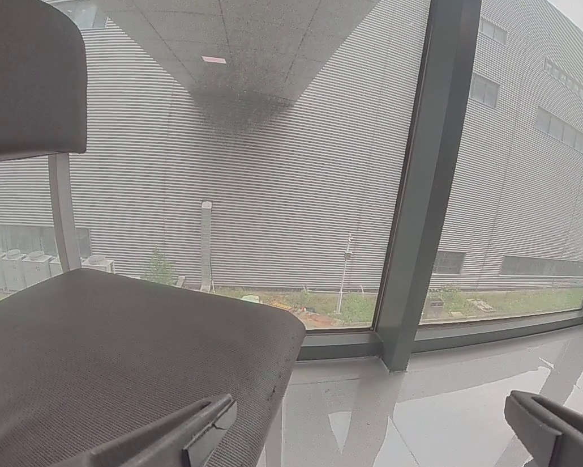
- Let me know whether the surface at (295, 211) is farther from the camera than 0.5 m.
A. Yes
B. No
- A. Yes
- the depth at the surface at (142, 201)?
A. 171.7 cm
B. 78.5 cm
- B. 78.5 cm
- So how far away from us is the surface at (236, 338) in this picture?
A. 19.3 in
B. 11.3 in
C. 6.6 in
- B. 11.3 in
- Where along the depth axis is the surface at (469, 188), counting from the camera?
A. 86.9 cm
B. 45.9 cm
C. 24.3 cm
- A. 86.9 cm
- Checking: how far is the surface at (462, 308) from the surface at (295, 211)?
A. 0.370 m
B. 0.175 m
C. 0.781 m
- C. 0.781 m
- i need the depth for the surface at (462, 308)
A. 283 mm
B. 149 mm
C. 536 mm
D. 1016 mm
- D. 1016 mm
